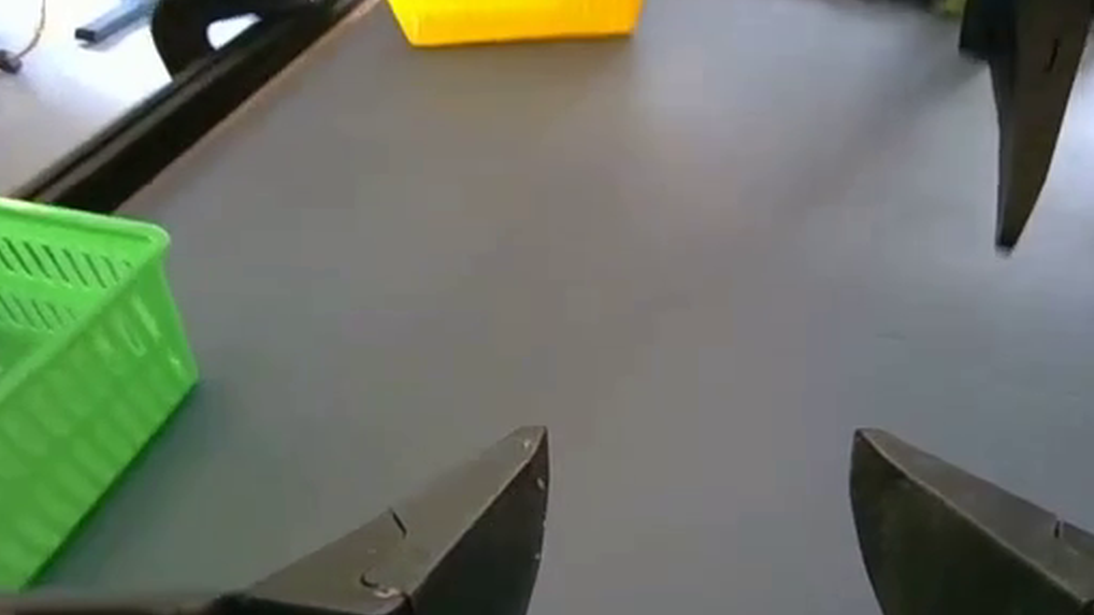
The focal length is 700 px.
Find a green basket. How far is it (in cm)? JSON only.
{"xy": [72, 373], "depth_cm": 17.7}
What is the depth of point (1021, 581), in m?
0.07
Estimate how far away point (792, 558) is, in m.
0.19
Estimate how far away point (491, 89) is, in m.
0.35
